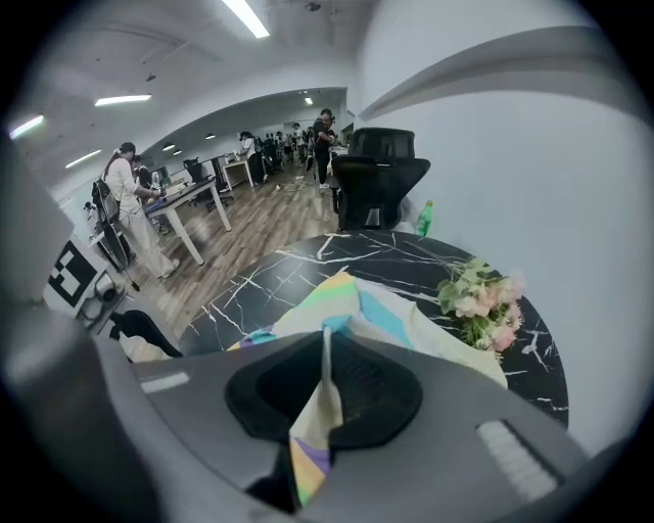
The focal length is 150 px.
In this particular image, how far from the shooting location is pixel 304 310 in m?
0.236

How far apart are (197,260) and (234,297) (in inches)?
65.47

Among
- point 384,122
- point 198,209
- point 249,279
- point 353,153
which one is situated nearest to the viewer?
point 249,279

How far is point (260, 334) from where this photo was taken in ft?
0.712

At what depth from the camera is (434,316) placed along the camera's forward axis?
23.5cm

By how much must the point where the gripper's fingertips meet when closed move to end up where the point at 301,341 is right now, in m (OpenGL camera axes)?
(-0.011, -0.001, 0.017)

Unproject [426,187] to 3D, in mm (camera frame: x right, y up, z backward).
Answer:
(753, 545, -1040)

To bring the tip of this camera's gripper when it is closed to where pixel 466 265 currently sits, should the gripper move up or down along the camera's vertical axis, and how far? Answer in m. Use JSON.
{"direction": "up", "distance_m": 0.036}

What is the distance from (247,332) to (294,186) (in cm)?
364.8

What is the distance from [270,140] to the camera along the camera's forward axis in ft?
12.265

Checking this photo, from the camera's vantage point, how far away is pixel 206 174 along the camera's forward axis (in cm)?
294.1

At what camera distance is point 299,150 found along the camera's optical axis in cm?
416.7

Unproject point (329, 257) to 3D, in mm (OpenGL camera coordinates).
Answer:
(-3, -3, -369)

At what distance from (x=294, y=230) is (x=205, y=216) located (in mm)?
2183

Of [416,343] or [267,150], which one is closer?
[416,343]

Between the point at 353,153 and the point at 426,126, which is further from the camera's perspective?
the point at 426,126

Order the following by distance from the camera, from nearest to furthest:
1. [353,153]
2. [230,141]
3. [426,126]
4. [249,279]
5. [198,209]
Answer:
[249,279] → [353,153] → [426,126] → [198,209] → [230,141]

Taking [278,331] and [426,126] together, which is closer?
[278,331]

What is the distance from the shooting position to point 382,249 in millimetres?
380

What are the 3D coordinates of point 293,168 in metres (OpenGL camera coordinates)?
(-1.277, 3.053, -4.802)

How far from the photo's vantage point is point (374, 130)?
1.848 feet

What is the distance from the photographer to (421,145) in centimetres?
100.7

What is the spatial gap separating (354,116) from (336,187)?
3.157 meters

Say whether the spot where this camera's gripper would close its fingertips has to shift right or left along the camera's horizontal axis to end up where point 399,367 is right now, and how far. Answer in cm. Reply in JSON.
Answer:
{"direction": "right", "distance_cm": 3.8}

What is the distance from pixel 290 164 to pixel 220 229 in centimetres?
372.8

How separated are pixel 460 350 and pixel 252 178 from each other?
16.094 feet

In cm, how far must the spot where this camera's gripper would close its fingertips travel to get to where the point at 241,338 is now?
20.5
